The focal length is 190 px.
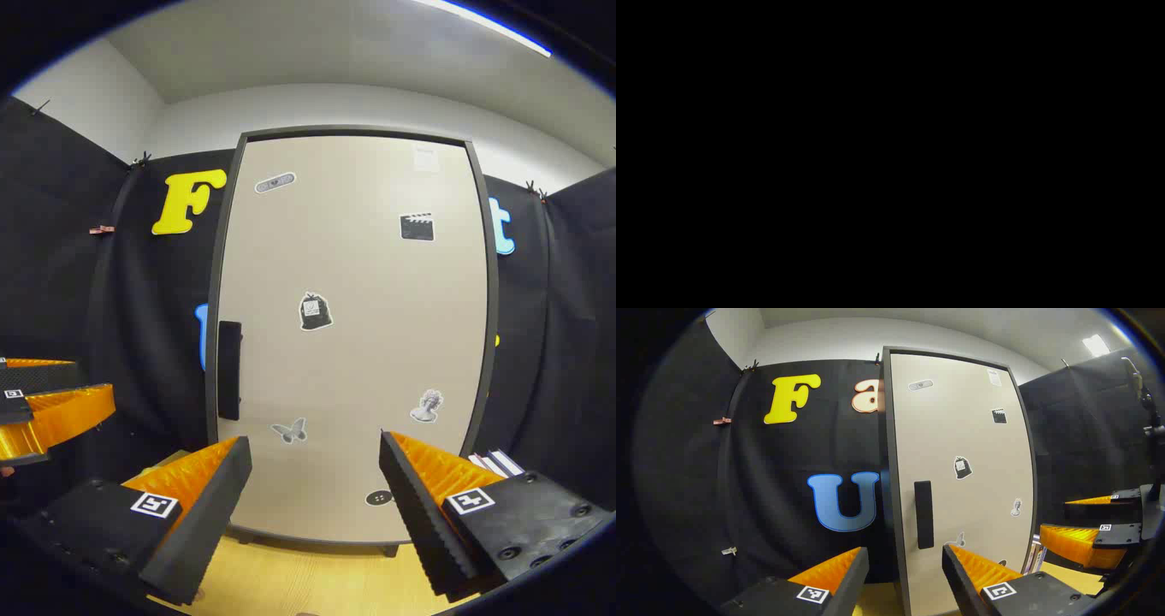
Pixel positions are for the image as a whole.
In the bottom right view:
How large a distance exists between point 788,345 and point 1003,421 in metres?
1.306

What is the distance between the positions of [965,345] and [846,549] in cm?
181.9

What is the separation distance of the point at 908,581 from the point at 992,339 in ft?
7.085

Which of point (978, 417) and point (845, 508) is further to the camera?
point (845, 508)

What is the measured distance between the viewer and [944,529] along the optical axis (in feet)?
1.105

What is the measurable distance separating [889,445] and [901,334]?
125.1 cm

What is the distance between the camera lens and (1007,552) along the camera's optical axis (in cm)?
34.3

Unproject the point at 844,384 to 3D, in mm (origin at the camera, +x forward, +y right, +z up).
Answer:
(865, -251, 471)

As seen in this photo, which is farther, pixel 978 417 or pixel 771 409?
pixel 771 409

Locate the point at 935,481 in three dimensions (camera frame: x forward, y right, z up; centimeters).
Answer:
(34.5, 8.7, -4.4)

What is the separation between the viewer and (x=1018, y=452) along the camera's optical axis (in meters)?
0.368

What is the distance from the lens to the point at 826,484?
2.483ft

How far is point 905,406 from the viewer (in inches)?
14.10

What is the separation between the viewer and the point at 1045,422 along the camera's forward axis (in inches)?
34.65

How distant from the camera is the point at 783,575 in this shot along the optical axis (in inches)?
26.09

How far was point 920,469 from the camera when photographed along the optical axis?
13.62 inches

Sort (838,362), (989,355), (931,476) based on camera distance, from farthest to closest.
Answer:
(989,355) → (838,362) → (931,476)
